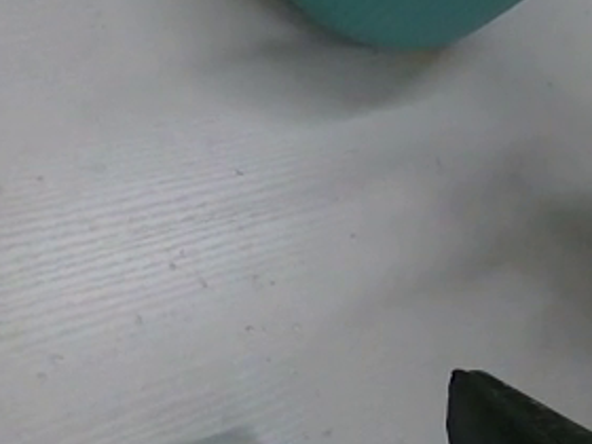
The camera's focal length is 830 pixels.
**Question:** In this image, which is closer: point (527, 360) or point (220, 294)?
**Answer:** Point (220, 294)

**Question:** Identify whichever of point (125, 421) and point (360, 37) lies farther from the camera.
**Answer:** Point (360, 37)

**Question:** Q: distance between point (125, 421) and point (394, 117), in cm? Don't use digits.
**Answer:** Eighteen centimetres

**Question:** Does point (404, 282) lie beyond 70 centimetres of the camera? Answer yes or no.
**Answer:** No

